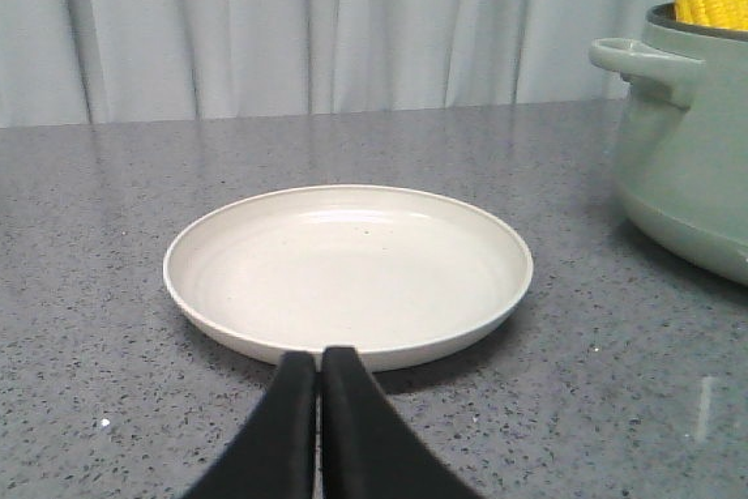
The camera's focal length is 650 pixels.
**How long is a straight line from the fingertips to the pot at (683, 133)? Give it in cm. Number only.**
30.4

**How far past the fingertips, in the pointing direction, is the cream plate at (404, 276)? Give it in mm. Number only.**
234

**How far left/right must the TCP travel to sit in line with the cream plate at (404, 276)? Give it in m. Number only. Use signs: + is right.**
0.055

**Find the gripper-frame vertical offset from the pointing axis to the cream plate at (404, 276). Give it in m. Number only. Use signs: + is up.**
-0.089

